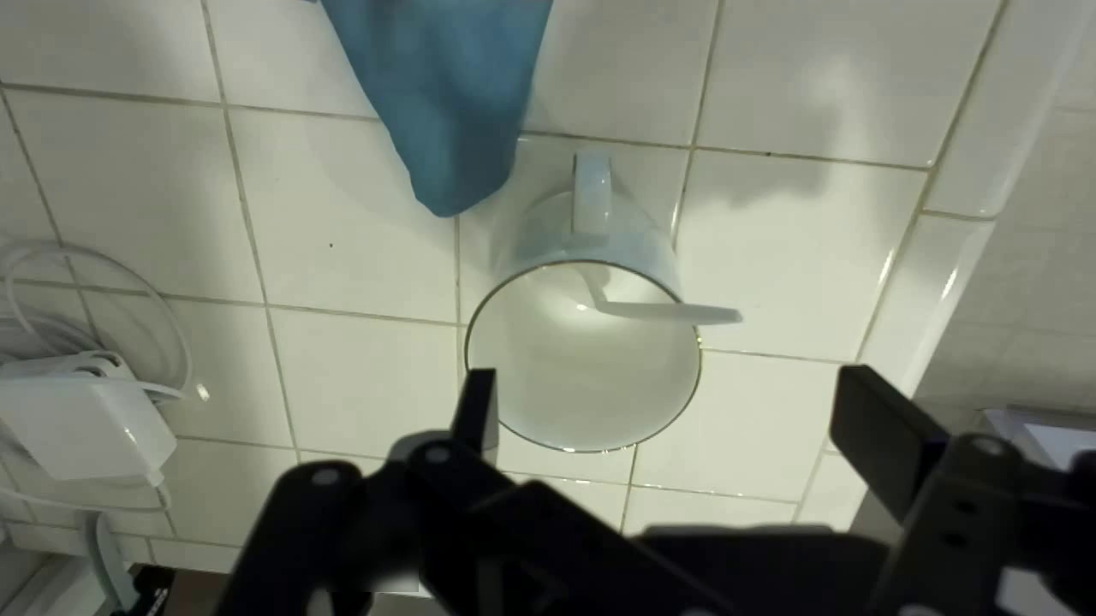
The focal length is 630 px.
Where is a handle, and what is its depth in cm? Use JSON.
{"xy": [592, 204], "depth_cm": 21.6}
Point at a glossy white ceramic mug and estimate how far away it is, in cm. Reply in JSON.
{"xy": [584, 323], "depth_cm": 31.6}
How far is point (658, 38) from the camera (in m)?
0.27
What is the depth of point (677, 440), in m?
0.38
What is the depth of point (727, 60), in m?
0.27
